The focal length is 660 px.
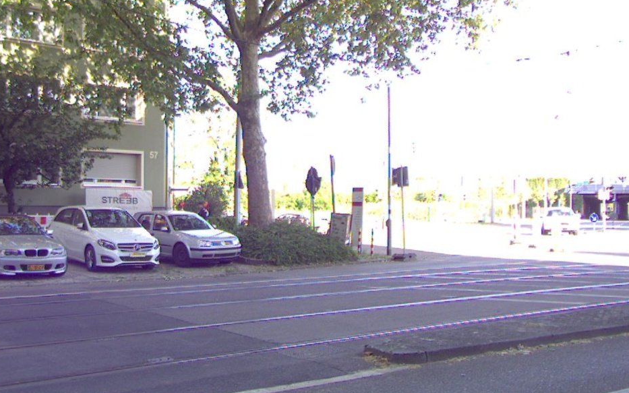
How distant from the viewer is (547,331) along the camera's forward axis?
26.0ft

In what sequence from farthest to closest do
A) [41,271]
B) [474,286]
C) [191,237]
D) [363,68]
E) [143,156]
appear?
[143,156] → [363,68] → [191,237] → [41,271] → [474,286]

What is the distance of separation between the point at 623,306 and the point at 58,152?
64.3ft

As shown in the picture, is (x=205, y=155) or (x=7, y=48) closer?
(x=7, y=48)

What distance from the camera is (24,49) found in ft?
85.7

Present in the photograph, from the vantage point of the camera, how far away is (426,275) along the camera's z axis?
1459 centimetres

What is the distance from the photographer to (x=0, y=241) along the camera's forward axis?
1333cm

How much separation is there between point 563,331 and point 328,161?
13.3 metres

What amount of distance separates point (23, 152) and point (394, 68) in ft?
46.2

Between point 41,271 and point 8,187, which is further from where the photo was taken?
point 8,187

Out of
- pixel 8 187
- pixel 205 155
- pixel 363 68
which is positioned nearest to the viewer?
pixel 8 187

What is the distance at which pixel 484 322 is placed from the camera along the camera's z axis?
7935 mm

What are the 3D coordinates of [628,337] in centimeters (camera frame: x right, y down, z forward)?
(342, 152, 818)

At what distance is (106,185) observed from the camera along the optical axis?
2774 cm

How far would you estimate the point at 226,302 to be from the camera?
9615 mm

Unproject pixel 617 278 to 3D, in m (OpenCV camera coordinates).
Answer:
(6.01, 1.61, 14.89)

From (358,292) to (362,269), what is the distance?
4.44 meters

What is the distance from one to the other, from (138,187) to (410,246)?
1195 cm

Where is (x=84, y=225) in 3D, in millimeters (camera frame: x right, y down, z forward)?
(-5735, 701, 15938)

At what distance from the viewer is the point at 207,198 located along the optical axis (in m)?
30.1

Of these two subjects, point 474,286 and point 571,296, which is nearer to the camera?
point 571,296

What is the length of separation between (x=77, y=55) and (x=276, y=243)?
11.0 metres

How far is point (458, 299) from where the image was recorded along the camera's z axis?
10.7 metres
